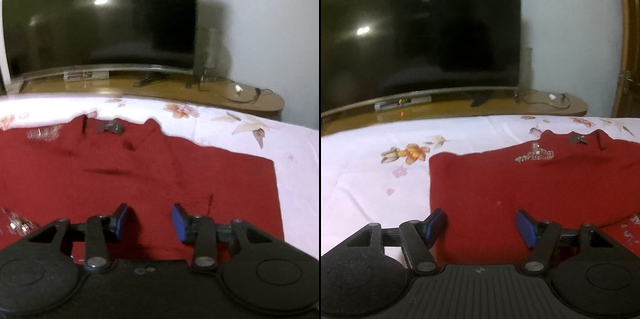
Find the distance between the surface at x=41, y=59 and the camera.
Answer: approximately 75.6 cm
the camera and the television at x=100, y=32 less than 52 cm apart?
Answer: nope
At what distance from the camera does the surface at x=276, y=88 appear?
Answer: approximately 87.4 cm
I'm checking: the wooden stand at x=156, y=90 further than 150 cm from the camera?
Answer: nope
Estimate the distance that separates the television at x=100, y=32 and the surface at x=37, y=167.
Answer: approximately 76.4 cm
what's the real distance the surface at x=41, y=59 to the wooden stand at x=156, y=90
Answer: approximately 72.1 cm
